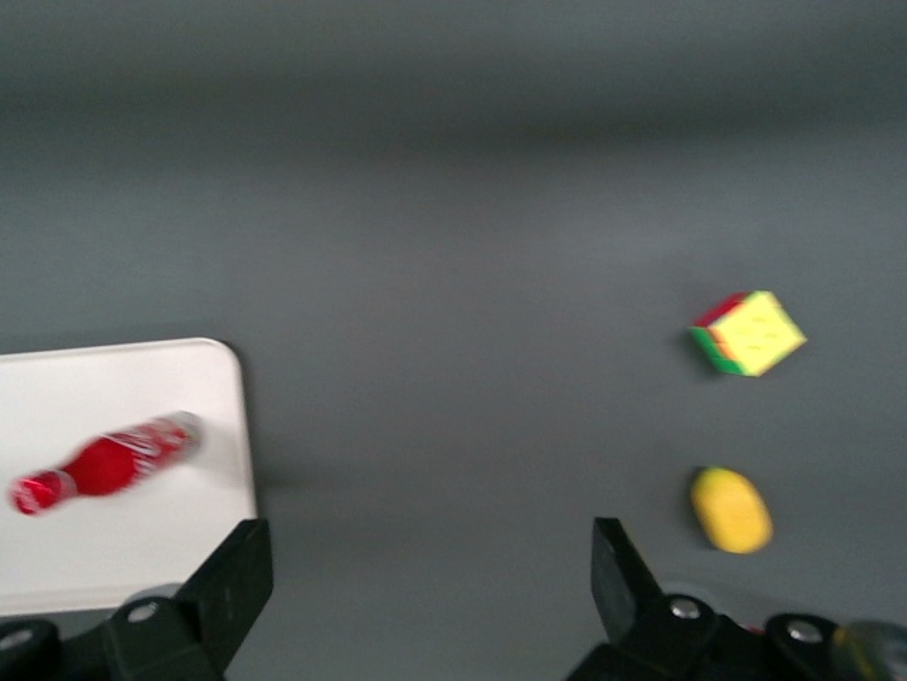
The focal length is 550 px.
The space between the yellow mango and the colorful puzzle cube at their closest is 0.09 m.
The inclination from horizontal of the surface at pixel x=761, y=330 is 2°.
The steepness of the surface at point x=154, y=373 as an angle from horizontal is 1°.
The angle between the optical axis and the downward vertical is 3°.
